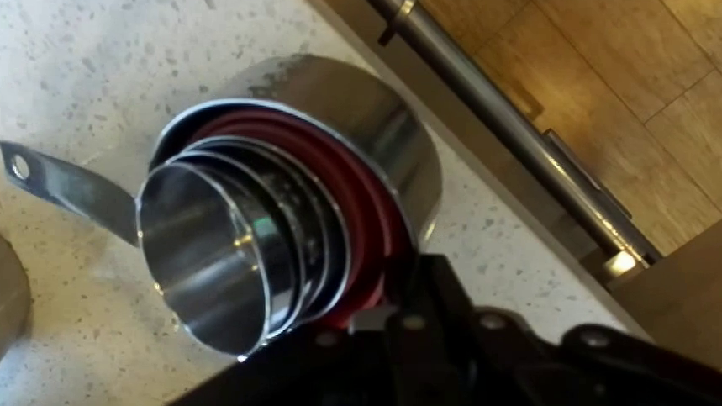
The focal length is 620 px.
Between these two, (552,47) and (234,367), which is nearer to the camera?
(234,367)

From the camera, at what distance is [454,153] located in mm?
221

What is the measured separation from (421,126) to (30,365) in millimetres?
206

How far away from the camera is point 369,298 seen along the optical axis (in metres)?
0.165

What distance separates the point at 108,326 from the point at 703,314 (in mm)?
310

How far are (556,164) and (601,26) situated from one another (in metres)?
0.858

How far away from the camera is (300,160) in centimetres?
15.4

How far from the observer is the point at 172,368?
258 mm

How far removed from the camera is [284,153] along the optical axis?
0.497ft

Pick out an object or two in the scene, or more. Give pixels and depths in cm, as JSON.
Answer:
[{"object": "bar handle", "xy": [482, 97], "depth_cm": 28.6}]

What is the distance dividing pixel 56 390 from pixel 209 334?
0.469 ft

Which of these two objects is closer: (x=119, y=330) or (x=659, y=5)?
(x=119, y=330)

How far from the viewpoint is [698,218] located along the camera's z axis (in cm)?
114.7

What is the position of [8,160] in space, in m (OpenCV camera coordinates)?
(-0.136, -0.016, 0.227)

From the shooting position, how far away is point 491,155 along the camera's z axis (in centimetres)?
29.3

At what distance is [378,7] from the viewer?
0.276 metres

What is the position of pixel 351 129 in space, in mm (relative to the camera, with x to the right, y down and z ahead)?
(-3, -19, 158)

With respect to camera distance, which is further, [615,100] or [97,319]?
[615,100]
